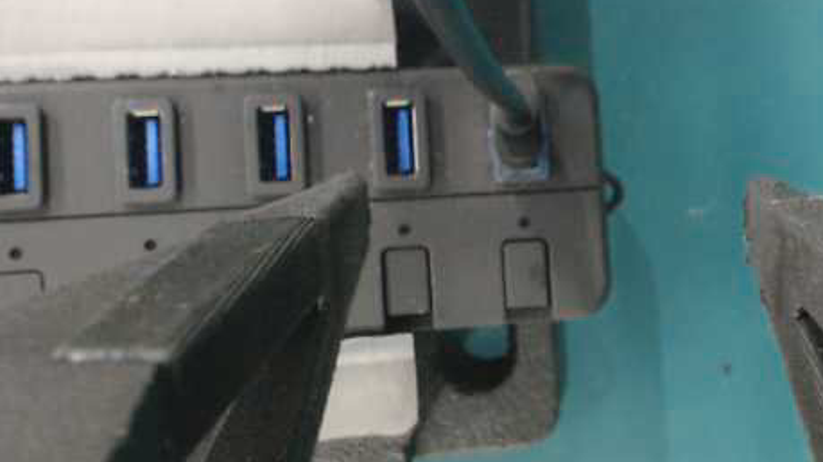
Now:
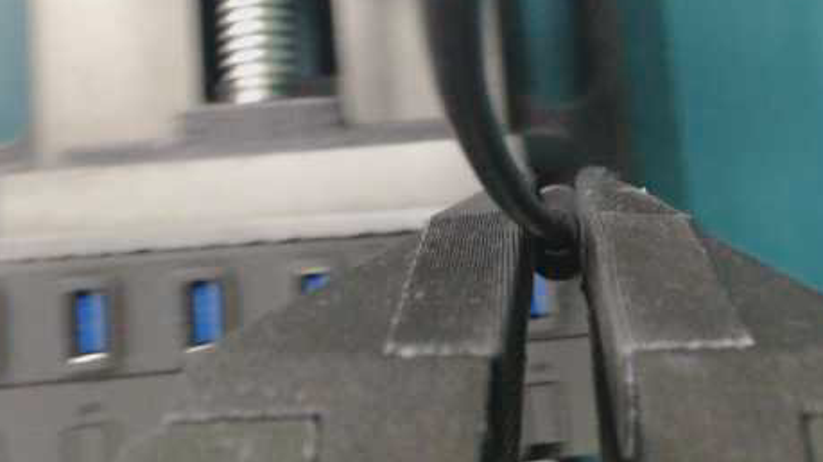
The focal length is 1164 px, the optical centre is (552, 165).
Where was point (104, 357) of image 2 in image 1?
out of view
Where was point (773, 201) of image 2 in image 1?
[687, 74]
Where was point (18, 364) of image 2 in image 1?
out of view
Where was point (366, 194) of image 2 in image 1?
[214, 29]
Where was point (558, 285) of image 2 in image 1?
[433, 142]
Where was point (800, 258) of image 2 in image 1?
[713, 138]
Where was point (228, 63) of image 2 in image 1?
out of view
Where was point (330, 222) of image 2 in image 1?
[170, 60]
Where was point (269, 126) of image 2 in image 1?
out of view
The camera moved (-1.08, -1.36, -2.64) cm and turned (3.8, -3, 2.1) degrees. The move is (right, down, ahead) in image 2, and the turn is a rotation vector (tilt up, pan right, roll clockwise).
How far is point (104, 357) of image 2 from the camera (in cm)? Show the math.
In image 1: out of view, so can't triangulate
Estimated depth ≈ 21.2 cm
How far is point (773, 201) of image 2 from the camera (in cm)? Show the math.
In image 1: (687, 74)
Lens distortion: small
Corrected for the turn = (687, 74) rotated by (-3.8, 3, -2.1) degrees = (747, 145)
Shift in y = 145 - 201 = -56 px
Pixels from centre = 145 - 165 = -20 px
Depth = (focal length · move down - pixels from centre · move ahead) / shift = (1164 · (-1.36) - (-20) · (-2.64)) / (-56) = (-1583.04 - 52.8) / (-56) = -1635.84 / (-56) = 29.2 cm
